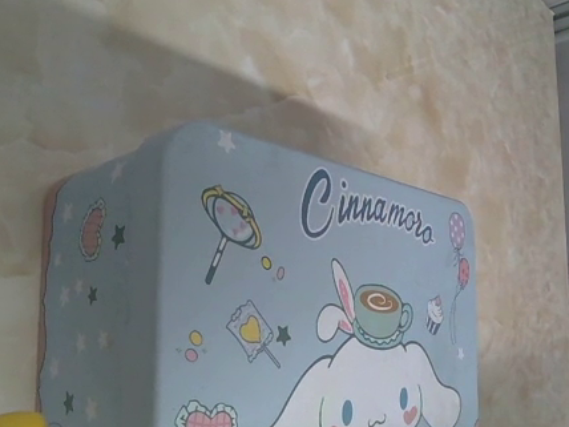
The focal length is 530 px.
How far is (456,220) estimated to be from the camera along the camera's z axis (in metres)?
0.236

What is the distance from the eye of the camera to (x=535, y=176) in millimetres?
554

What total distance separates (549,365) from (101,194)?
0.532 meters

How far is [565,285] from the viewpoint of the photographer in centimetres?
59.7

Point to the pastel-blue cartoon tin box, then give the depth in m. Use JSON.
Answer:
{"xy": [291, 369], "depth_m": 0.150}

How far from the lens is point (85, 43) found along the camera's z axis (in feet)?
0.657

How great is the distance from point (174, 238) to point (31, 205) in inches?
3.03

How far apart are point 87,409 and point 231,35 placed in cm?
18.0

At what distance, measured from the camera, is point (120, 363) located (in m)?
0.132

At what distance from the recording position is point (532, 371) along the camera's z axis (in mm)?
493

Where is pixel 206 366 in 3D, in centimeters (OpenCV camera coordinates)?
(-1.9, 3.8, 13.0)

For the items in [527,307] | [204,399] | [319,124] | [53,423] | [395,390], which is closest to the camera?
[204,399]

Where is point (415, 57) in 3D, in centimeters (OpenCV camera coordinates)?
(9.6, -11.3, 38.6)

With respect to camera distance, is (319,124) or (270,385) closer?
(270,385)

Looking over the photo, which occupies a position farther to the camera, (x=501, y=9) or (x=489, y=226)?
(x=501, y=9)

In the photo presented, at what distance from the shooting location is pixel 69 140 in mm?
191

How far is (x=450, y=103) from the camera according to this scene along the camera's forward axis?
16.56 inches

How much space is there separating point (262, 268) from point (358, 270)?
45 millimetres
